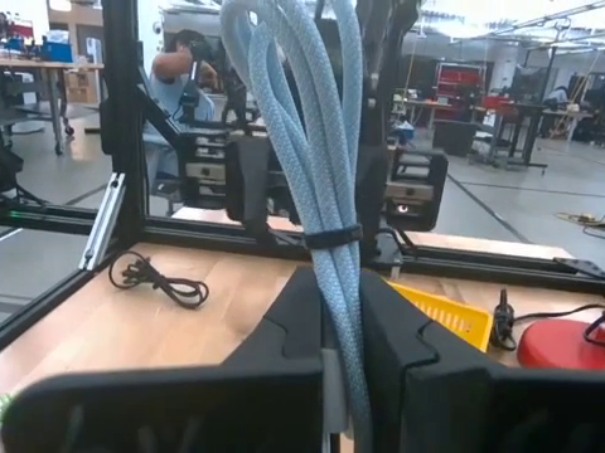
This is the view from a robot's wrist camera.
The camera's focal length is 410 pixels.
- Any idea how far the point at (x=107, y=293) is from the point at (x=266, y=63)?
(1) 0.1 m
(2) 0.9 m
(3) 0.5 m
(4) 0.3 m
- 3
- Estimate depth: the point at (x=93, y=183).
(1) 1.7 m
(2) 3.3 m
(3) 6.3 m
- 2
- What's the spatial distance between the point at (x=422, y=105) and the point at (x=114, y=33)?
(1) 1.3 m
(2) 0.7 m
(3) 4.1 m
(4) 2.3 m
- 3
- Give the 3D distance separating the point at (x=543, y=30) and the point at (x=49, y=254).
(1) 2.3 m
(2) 4.7 m
(3) 9.5 m
(4) 19.3 m
- 2
